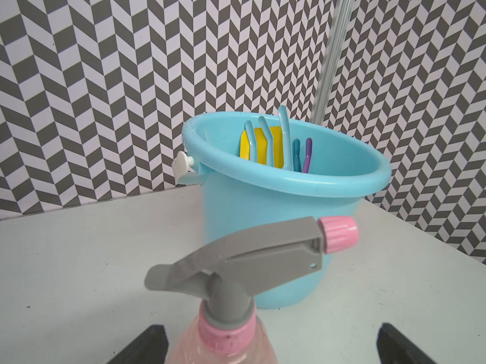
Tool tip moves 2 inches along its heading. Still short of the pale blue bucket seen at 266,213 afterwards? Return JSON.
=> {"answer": true}
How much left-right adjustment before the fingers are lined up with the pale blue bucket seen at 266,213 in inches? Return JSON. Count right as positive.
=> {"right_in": 0.4}
